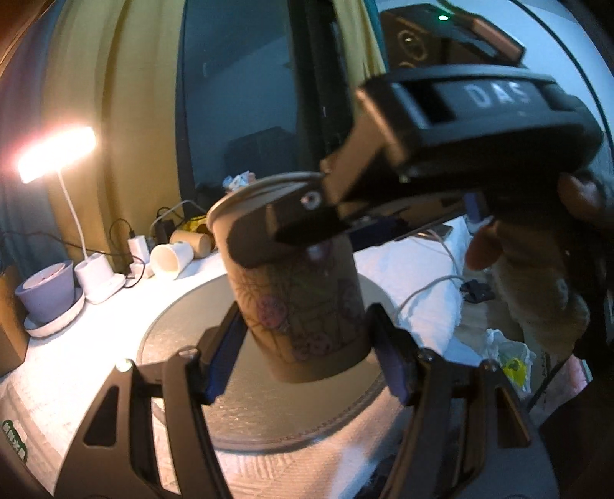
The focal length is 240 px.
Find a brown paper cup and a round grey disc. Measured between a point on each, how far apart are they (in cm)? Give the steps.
Brown paper cup: at (301, 307), depth: about 8.7 cm
Round grey disc: at (261, 413), depth: about 14.8 cm
Offset in the image plane: about 11.0 cm
Depth offset = 14.8 - 8.7 = 6.1 cm
Distance = sqrt(offset in the image plane^2 + depth offset^2) = sqrt(11.0^2 + 6.1^2) = 12.6 cm
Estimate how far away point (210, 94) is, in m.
0.62
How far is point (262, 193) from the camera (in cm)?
8.9
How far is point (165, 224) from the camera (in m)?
0.48
